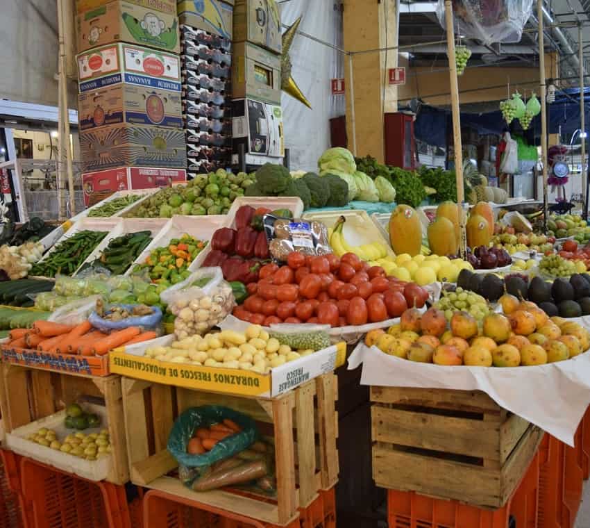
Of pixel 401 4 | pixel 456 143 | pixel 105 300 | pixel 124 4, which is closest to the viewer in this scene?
pixel 105 300

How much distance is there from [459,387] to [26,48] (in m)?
5.26

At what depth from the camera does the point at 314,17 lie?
835 centimetres

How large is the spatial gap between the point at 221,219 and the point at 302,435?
2024 mm

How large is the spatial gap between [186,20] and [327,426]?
192 inches

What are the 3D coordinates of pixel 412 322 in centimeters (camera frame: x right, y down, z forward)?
(50, 25, 233)

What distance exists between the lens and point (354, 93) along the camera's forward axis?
898cm

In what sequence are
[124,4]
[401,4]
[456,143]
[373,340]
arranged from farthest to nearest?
[401,4]
[124,4]
[456,143]
[373,340]

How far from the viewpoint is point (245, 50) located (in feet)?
20.7

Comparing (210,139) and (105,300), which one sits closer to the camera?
(105,300)

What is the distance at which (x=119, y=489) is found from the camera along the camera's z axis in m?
2.35

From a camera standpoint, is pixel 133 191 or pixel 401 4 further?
pixel 401 4

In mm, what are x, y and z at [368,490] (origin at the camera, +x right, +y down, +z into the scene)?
(392, 1211, 2916)

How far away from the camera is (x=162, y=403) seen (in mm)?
2457

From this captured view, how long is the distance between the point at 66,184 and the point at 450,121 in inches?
384

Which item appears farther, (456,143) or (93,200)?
(93,200)

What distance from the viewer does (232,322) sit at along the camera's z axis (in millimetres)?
2699

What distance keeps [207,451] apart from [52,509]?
1024mm

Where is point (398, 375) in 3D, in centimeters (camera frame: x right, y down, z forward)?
(39, 42, 206)

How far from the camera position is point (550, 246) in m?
5.16

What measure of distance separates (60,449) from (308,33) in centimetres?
738

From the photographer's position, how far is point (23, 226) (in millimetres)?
4680

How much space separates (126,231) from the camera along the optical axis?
165 inches
